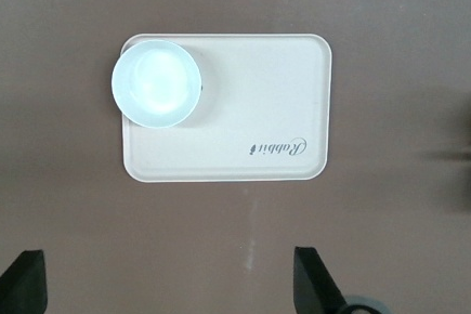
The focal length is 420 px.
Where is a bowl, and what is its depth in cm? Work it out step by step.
Location: (157, 79)
Edges: (156, 39), (156, 128)
Apparent size = 128 - 39 = 89 px
Physical size ≈ 12.1 cm
Distance from the camera = focal length * physical size / apparent size = 420 * 12.1 / 89 = 57.1 cm
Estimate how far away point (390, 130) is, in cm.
64.0
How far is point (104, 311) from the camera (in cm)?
66.1
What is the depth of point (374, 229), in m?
0.662
